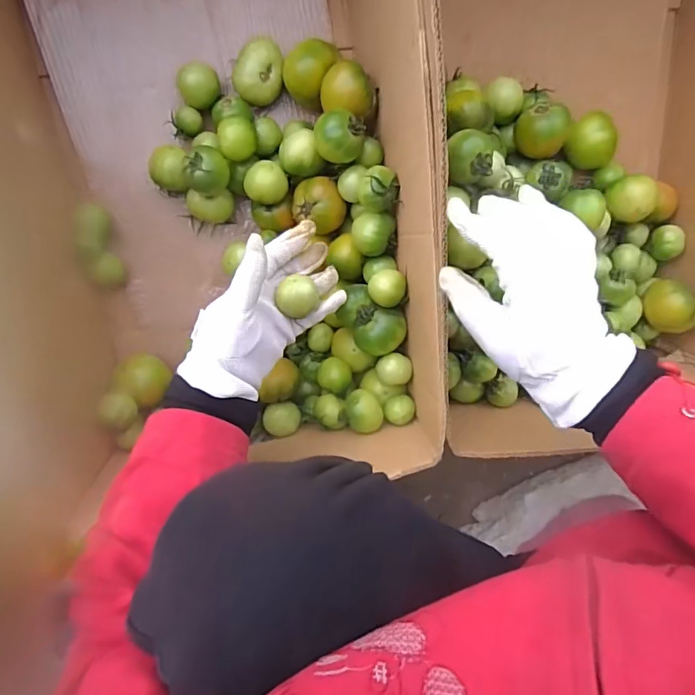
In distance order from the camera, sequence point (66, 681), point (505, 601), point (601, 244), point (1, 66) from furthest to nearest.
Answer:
point (601, 244), point (1, 66), point (66, 681), point (505, 601)

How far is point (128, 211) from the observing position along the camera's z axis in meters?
0.526

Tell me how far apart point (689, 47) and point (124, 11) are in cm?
59.4

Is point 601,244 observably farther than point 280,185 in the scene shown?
Yes

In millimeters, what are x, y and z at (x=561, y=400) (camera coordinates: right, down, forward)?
(148, 37, 332)

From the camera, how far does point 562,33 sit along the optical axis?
1.739 ft

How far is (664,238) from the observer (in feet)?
1.808

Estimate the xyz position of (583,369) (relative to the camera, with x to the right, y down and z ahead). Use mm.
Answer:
(159, 15, 324)

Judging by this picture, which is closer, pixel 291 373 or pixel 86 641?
pixel 86 641

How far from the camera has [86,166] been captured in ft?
1.621

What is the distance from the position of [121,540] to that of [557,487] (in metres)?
0.477

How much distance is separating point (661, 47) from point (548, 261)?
1.264ft

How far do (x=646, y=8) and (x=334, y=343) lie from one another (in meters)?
0.489

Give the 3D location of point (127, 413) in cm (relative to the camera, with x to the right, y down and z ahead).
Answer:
(-22.1, 6.6, 48.3)

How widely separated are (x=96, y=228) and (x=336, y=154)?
24.6cm

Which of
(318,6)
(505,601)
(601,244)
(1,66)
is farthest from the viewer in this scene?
(601,244)

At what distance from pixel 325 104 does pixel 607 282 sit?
355mm

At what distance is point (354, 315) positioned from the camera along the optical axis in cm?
48.8

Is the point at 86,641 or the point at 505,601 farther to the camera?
the point at 86,641

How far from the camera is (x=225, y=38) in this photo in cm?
50.8

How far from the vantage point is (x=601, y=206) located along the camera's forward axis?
48.4 centimetres

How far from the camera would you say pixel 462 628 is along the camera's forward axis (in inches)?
8.05

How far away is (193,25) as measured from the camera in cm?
49.9
